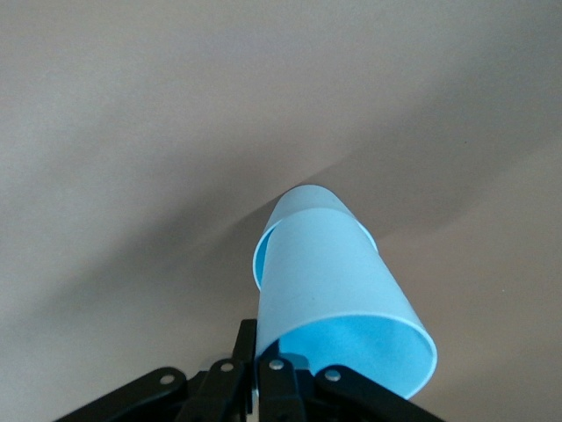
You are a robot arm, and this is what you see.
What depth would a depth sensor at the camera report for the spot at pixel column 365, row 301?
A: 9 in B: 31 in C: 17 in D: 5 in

D: 5 in

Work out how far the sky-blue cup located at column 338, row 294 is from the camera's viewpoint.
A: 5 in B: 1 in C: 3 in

A: 5 in

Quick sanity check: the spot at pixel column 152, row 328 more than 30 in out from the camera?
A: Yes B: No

B: No

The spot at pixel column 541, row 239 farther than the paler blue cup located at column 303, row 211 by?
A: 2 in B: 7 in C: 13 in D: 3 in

D: 3 in

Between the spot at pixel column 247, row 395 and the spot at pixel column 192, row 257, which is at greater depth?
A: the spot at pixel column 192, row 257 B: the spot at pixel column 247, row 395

A: the spot at pixel column 192, row 257

